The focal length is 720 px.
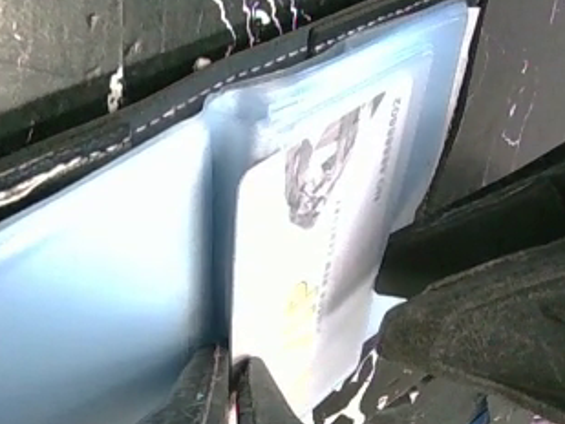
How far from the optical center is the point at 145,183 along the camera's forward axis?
0.114 meters

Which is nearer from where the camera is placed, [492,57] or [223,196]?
[223,196]

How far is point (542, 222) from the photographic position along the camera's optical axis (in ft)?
0.589

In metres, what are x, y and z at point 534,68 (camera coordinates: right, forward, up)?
(0.078, 0.230, 0.044)

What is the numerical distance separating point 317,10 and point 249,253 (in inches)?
1.93

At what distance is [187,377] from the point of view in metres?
0.122

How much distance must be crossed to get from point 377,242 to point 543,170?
4.3 centimetres

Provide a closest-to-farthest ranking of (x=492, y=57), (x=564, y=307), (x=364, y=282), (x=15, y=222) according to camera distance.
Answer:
(x=15, y=222) → (x=564, y=307) → (x=364, y=282) → (x=492, y=57)

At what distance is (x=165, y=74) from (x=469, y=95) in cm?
11.1

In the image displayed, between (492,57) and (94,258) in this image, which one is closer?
(94,258)

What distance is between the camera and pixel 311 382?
179 mm

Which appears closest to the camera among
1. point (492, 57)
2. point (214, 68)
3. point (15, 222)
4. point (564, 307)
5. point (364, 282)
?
point (15, 222)

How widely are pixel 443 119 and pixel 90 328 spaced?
0.103 m

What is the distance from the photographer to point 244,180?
121 mm

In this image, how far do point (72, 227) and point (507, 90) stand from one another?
0.516 ft

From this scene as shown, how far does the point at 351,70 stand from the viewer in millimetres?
138

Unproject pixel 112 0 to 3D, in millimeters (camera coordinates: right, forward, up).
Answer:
(-25, 106, 31)

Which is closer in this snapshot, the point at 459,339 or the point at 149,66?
the point at 149,66

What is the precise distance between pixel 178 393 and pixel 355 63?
69mm

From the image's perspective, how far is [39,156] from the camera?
10.0 cm

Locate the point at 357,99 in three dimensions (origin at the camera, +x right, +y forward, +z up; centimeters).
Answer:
(1.4, 14.0, 2.1)

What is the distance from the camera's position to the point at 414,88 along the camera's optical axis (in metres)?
0.159

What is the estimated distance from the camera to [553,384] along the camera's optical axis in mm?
154
